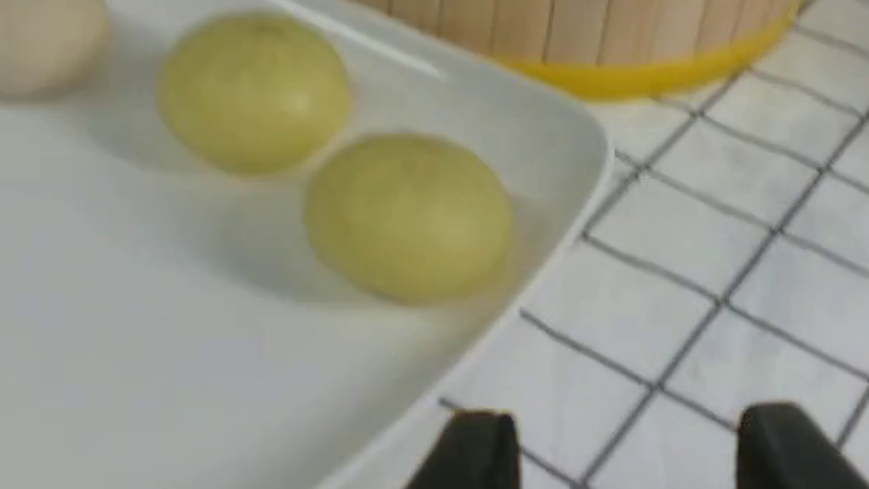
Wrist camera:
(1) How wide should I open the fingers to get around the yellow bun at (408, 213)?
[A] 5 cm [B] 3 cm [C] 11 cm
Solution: A
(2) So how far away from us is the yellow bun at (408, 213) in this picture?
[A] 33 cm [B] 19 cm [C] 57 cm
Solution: A
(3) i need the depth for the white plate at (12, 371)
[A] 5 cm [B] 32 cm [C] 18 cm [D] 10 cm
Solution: B
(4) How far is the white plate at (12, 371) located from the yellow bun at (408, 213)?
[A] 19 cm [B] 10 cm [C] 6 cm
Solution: B
